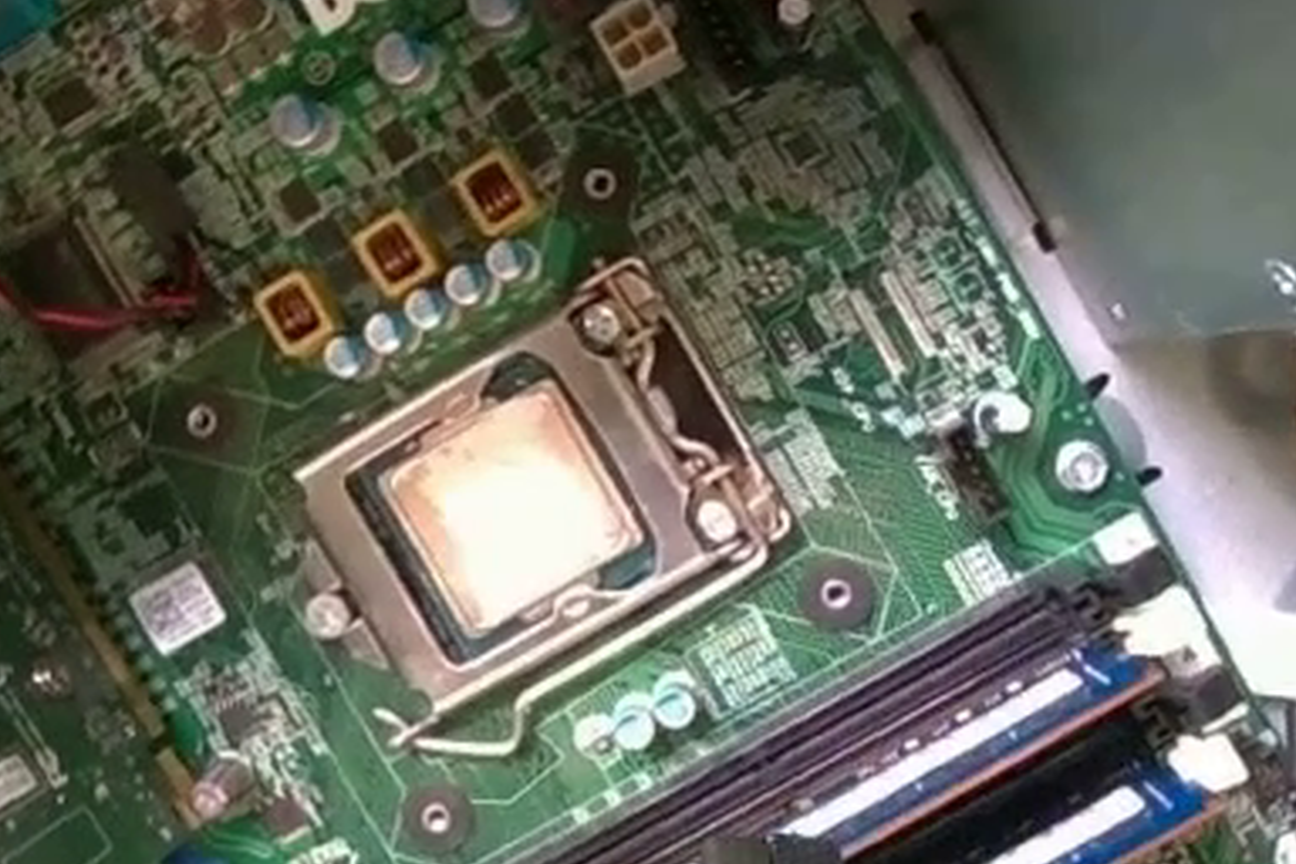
Is the processor socket near (507, 531) small enough across to fit a 9 centimeters opening? Return a boolean.
true

How long is the processor socket near (507, 531) in actual size (centimetres)? Tell me briefly.
A ruler laid along the processor socket near (507, 531) would read about 7.3 centimeters.

